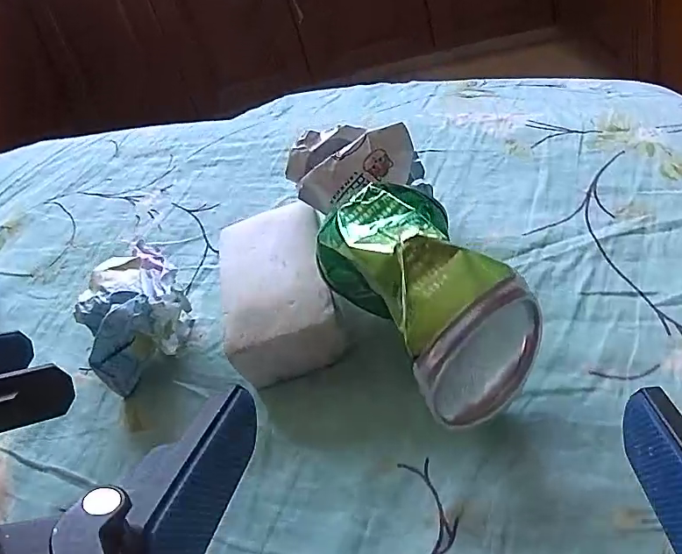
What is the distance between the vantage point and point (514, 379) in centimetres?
16.0

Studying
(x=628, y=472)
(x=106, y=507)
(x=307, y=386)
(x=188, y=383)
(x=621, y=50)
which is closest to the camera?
(x=106, y=507)

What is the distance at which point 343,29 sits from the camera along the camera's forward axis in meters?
1.318

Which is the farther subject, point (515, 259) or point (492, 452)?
point (515, 259)

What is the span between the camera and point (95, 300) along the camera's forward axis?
222 mm

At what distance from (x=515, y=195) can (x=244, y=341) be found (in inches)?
5.82

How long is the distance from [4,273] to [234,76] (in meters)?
1.164

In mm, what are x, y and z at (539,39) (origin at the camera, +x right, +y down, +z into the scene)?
(531, -659, 1313)

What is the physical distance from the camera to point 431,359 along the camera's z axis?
13.6 centimetres

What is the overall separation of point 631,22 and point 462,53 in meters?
0.547

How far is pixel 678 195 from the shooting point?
213 mm

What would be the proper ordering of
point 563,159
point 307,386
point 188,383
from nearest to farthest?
point 307,386 < point 188,383 < point 563,159

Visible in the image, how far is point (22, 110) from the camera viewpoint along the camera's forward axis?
1.183 metres

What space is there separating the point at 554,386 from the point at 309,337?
0.302 feet

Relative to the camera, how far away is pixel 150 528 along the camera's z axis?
0.247 feet

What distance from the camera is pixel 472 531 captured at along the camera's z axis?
153 mm

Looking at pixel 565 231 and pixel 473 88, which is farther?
pixel 473 88

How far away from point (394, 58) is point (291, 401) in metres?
1.343

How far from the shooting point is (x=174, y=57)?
1.340 metres

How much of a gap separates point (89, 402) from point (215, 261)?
102mm

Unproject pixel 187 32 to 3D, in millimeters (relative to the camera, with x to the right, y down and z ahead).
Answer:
(-433, -634, 1299)

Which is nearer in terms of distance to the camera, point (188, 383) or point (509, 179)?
point (188, 383)

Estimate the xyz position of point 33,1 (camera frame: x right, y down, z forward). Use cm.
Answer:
(-88.8, -72.2, 117.6)
